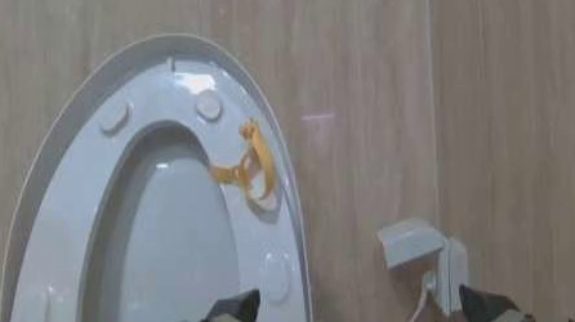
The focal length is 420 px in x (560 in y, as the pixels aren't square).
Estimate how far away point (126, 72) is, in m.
0.61
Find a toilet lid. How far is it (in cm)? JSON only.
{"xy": [128, 241], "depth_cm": 57.5}
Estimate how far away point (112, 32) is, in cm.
82.0
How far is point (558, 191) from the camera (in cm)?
48.2
